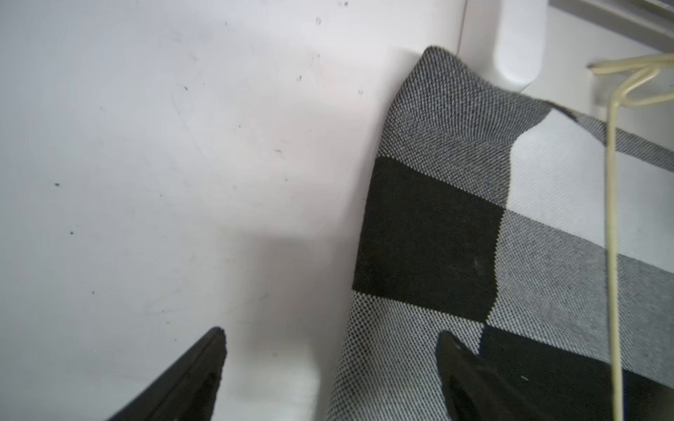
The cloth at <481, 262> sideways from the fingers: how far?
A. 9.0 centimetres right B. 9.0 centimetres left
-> A
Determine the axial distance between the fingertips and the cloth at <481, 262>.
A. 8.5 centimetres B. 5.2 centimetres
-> B
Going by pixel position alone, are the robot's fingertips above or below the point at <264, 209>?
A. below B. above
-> A
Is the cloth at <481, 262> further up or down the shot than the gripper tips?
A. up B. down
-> A
